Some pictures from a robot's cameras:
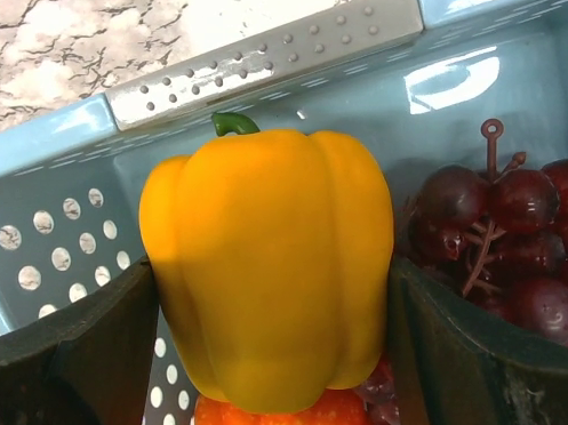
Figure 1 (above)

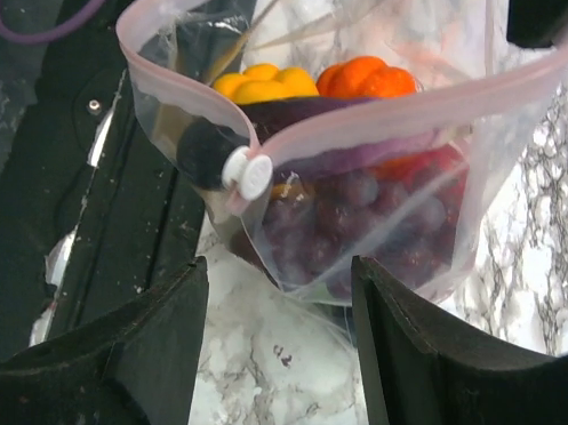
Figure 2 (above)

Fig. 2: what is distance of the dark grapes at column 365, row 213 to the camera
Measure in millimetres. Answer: 173 millimeters
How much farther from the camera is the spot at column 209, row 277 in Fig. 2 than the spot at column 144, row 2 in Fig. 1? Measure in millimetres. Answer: 186 millimeters
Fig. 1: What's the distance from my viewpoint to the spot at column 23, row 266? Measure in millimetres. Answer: 152 millimeters
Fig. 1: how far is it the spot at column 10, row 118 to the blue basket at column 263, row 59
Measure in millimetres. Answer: 164 millimeters
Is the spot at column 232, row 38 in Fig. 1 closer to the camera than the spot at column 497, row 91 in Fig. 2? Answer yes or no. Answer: no
